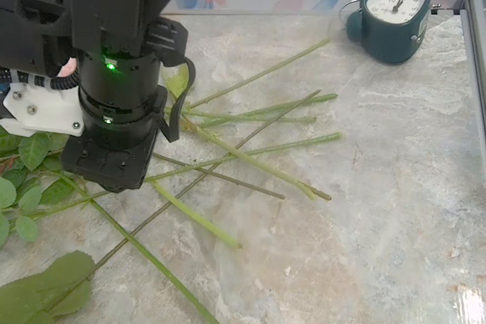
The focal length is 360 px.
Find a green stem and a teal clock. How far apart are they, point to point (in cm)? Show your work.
Green stem: pixel (204, 312), depth ~ 33.1 cm
Teal clock: pixel (387, 20), depth ~ 43.4 cm
Offset in the image plane ~ 35.3 cm
Depth offset = 43.4 - 33.1 = 10.3 cm
Straight-line distance = sqrt(offset in the image plane**2 + depth offset**2) = sqrt(35.3**2 + 10.3**2) = 36.8 cm
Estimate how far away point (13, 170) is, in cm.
45.8
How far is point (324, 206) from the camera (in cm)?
37.4
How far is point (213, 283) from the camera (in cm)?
35.1
